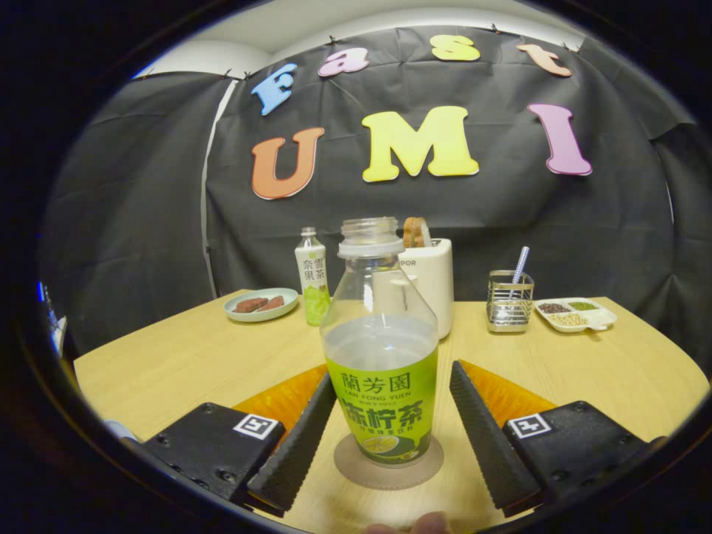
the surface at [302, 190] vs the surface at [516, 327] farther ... surface at [302, 190]
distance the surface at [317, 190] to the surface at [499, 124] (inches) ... 24
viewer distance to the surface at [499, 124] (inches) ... 19
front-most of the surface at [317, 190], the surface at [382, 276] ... surface at [382, 276]
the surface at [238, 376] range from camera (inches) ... 11
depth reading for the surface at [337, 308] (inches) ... 5
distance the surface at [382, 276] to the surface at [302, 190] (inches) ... 29
